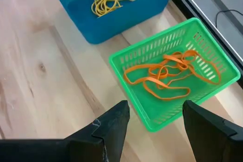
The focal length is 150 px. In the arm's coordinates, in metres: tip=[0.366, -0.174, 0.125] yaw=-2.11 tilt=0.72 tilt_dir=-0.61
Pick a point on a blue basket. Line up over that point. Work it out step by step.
Blue basket: pixel (121, 18)
Where the gripper would land: (148, 119)
Offset right in the image ≈ -0.041 m
Offset up in the image ≈ 0.154 m
Image right, in the arm's axes = (cos(yaw), sin(yaw)) = (cos(-2.11), sin(-2.11)) = (-0.513, -0.858)
Image up, in the arm's axes = (-sin(yaw), cos(yaw)) = (0.858, -0.513)
Move = offset right × image right + offset up × image up = -0.041 × (-0.513, -0.858) + 0.154 × (0.858, -0.513) = (0.153, -0.044) m
Target = tip + move = (0.366, -0.174) + (0.153, -0.044) = (0.519, -0.218) m
Distance to move = √(0.153² + (-0.044)²) = 0.159 m
Lined up already (within 0.02 m)? 0.159 ≥ 0.02, so no
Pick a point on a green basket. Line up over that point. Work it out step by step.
Green basket: pixel (175, 69)
Where the gripper would land: (148, 119)
Offset right in the image ≈ 0.050 m
Offset up in the image ≈ 0.087 m
Image right, in the arm's axes = (cos(yaw), sin(yaw)) = (cos(-2.11), sin(-2.11)) = (-0.513, -0.858)
Image up, in the arm's axes = (-sin(yaw), cos(yaw)) = (0.858, -0.513)
Move = offset right × image right + offset up × image up = 0.050 × (-0.513, -0.858) + 0.087 × (0.858, -0.513) = (0.049, -0.088) m
Target = tip + move = (0.366, -0.174) + (0.049, -0.088) = (0.415, -0.262) m
Distance to move = √(0.049² + (-0.088)²) = 0.101 m
Lined up already (within 0.02 m)? 0.101 ≥ 0.02, so no
